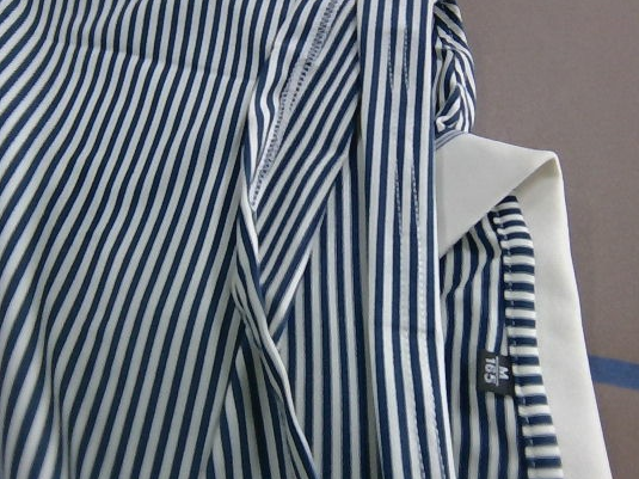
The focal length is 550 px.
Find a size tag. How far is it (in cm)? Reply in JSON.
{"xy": [493, 366], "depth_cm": 19.1}
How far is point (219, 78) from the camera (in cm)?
24.4
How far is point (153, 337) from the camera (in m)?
0.193
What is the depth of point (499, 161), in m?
0.217
